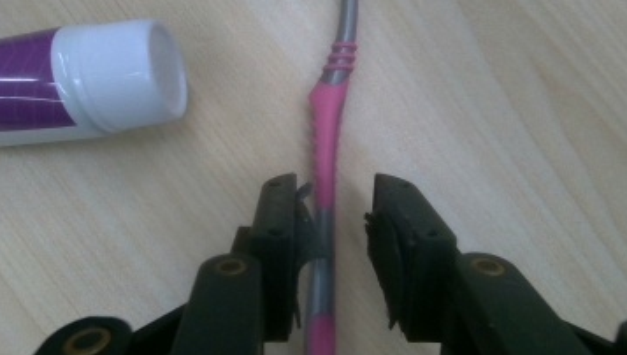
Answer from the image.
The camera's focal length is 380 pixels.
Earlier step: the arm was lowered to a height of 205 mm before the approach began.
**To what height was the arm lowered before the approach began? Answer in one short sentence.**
The arm was lowered to a height of 205 mm.

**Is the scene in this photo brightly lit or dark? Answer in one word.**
Bright

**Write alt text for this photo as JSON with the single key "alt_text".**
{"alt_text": "Black gripper fingers on either side of a pink and grey toothbrush handle on a pale wood-grain surface, with a white-capped purple and white tube nearby."}

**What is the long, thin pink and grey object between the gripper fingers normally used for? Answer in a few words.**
Brushing teeth

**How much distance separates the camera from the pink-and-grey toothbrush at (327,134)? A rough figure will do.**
123 mm.

